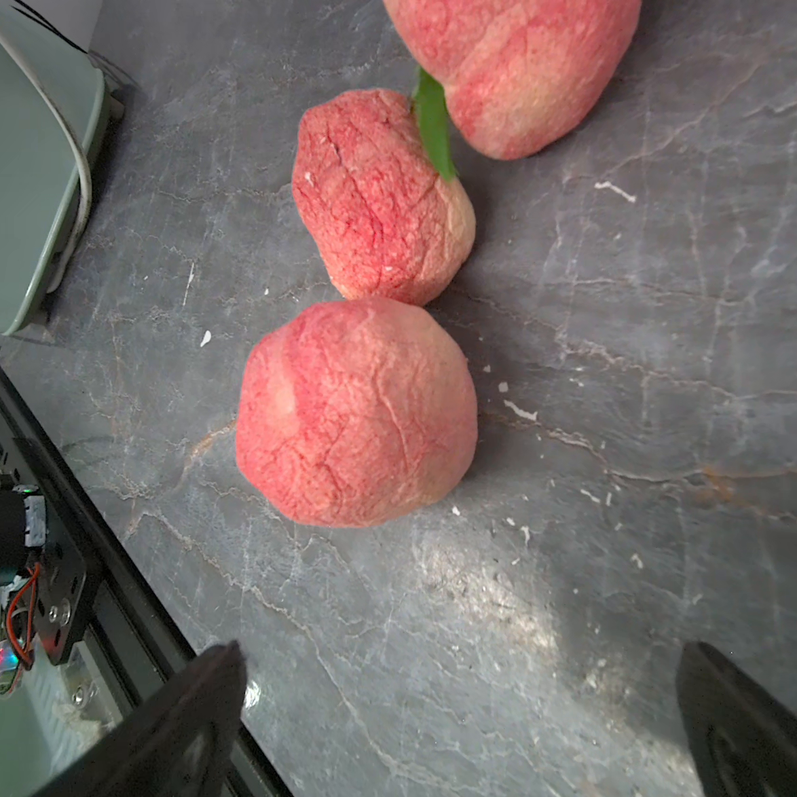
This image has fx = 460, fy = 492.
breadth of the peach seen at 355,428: 0.068 m
